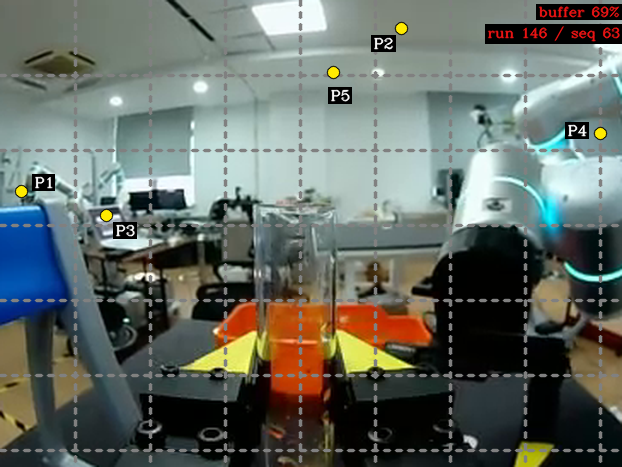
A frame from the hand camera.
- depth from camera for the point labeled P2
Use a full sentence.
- Relative to the camera, the point labeled P2 sits at a depth of 3.1 metres.
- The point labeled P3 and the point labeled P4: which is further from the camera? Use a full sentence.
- Of the point labeled P3 and the point labeled P4, the more distant from the viewpoint is the point labeled P4.
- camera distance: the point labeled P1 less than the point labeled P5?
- Yes.
